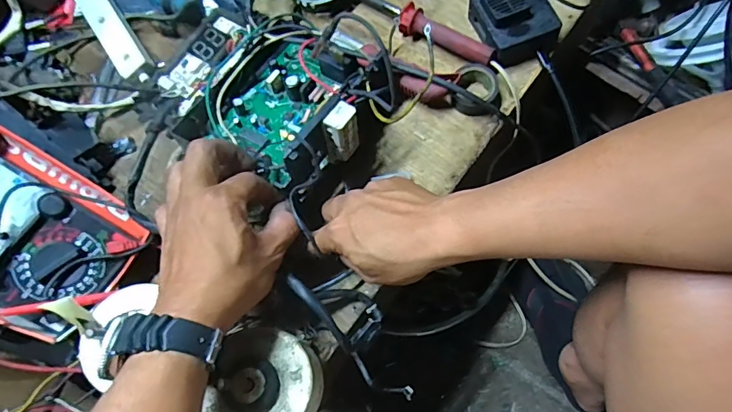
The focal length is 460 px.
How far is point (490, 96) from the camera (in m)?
0.461
